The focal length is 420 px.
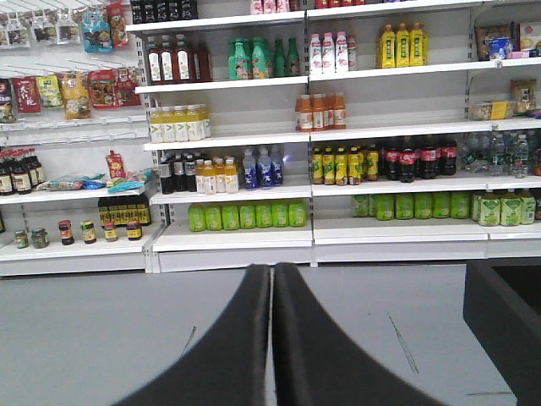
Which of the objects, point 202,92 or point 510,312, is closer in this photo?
point 510,312

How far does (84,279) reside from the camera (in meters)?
2.312

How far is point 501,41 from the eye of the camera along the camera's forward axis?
2.036 metres

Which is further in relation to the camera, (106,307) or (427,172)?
(427,172)

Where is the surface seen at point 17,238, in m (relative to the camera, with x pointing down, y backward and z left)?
(0.279, -2.396, 1.419)

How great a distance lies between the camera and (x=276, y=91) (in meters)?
2.361

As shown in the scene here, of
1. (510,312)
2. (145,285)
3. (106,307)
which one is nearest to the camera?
(510,312)

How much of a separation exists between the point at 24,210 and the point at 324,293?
76.58 inches

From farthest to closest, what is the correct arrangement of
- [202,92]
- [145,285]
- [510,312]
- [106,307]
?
[202,92] → [145,285] → [106,307] → [510,312]

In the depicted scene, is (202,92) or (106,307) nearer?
(106,307)

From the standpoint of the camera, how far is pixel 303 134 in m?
2.193

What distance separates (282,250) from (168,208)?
2.721ft

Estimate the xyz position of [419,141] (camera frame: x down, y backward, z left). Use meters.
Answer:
(-0.262, -2.281, -0.824)

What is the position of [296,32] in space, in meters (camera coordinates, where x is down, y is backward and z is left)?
(-0.840, -2.242, -0.151)

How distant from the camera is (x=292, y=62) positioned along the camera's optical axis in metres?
2.264

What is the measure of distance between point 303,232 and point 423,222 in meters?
0.669

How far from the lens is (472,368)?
1447mm

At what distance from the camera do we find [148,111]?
7.905ft

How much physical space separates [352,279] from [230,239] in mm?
685

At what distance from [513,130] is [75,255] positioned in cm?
239.4

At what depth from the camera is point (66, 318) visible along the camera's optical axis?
6.349ft

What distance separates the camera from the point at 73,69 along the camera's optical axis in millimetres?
2424

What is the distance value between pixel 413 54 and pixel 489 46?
378mm
